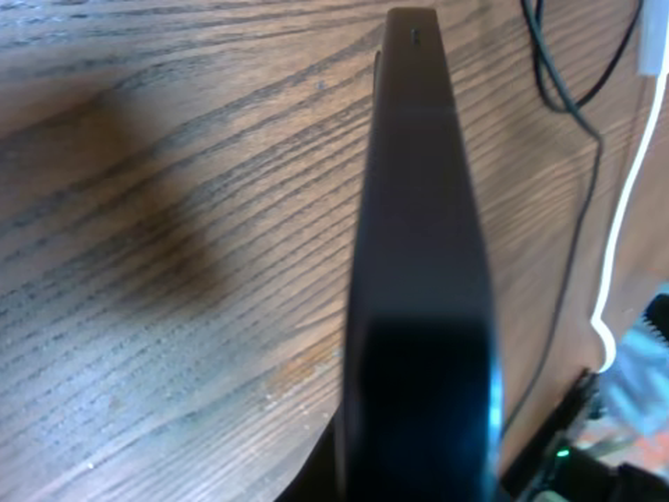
Point column 336, row 373 is at a depth of 245 mm.
Relative to the camera, point column 159, row 416 sits at a depth of 182 mm.
The distance between the lens and point column 276, row 223 is 189 mm.
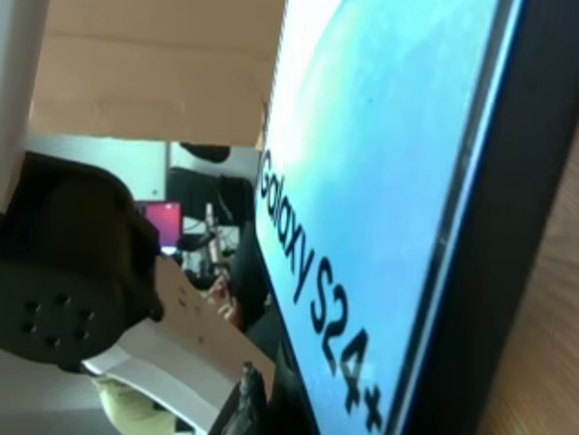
Point column 154, row 360 is at a depth of 331 mm.
Relative to the camera, point column 574, row 189 sits at a depth of 376 mm.
The distance between the lens and point column 66, row 88 is 870 mm.
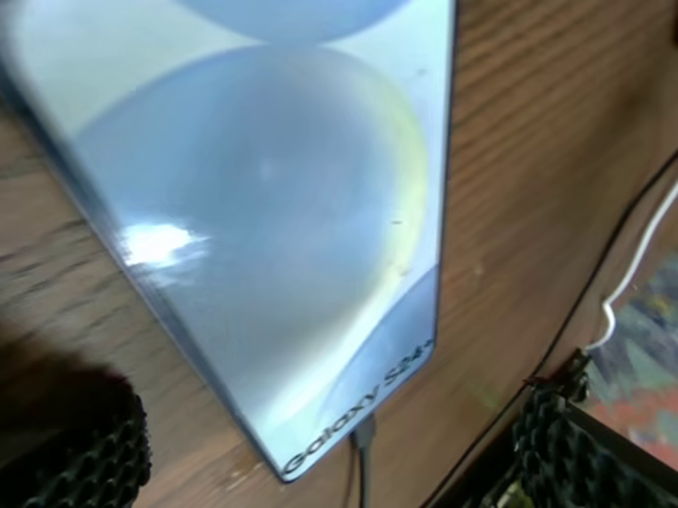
Point column 609, row 110 is at a depth of 210 mm.
Relative to the camera, point column 341, row 384 sits at a depth of 142 mm.
The distance between the lens and point column 160, row 264 is 73 mm.
